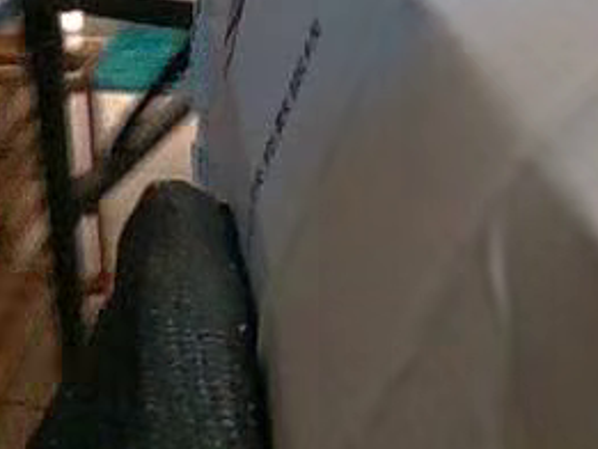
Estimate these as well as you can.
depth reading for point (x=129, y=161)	33.3 inches
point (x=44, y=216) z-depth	30.3 inches
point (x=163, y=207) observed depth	3.2 inches
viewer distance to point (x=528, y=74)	2.2 inches
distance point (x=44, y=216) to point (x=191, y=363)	28.9 inches
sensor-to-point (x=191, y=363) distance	2.6 inches
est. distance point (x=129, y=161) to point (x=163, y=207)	30.6 inches
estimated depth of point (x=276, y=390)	2.7 inches
